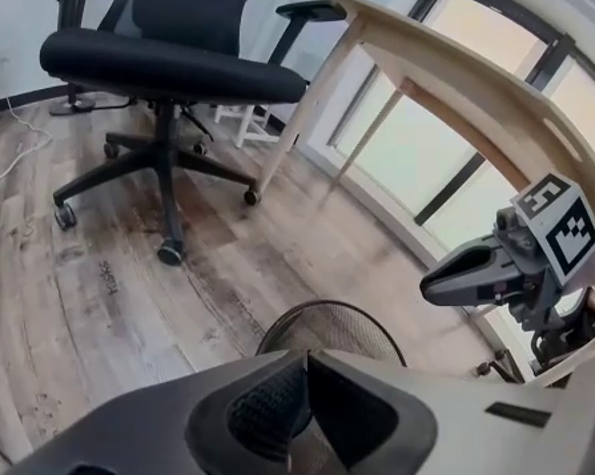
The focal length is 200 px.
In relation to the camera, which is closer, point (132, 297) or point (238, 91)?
point (238, 91)

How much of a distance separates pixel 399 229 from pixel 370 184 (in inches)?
16.83

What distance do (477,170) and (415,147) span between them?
0.45 metres

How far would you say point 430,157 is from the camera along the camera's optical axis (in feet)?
3.91

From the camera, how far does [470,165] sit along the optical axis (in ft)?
3.32

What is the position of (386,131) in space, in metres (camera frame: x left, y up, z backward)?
(-0.648, 0.798, -1.327)

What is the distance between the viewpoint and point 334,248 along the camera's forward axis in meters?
0.82

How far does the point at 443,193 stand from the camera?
1.16 m

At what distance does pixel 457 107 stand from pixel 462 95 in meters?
0.22

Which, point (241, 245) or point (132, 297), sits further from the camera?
point (241, 245)

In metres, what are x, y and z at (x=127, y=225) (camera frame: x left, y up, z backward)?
(0.493, 0.042, -0.490)

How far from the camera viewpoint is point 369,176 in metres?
1.52

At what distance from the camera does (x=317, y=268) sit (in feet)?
2.30

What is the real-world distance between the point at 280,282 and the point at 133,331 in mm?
396

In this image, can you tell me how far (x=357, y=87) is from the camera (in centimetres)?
128.0

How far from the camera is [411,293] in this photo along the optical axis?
2.783 feet

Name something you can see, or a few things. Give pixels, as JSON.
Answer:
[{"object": "office chair", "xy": [172, 56]}, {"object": "desk", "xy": [470, 69]}]

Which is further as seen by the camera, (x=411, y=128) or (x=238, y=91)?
(x=411, y=128)
